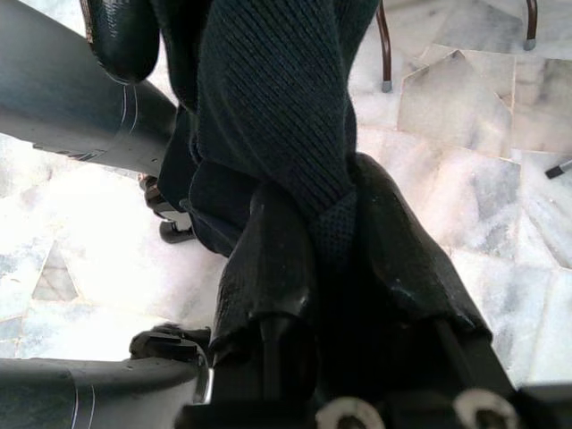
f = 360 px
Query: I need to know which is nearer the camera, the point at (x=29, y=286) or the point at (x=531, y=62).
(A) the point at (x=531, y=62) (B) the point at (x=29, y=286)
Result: B
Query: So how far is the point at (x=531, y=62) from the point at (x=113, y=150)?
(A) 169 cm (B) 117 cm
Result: B
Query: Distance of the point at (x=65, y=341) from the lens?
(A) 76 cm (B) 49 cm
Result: A
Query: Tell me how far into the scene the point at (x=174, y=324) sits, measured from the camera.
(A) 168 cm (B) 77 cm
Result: B
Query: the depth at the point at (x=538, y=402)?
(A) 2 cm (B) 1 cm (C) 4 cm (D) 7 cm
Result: D
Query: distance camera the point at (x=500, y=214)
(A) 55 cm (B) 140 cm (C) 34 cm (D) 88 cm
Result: D
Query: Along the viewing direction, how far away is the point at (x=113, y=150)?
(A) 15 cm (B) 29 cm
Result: B
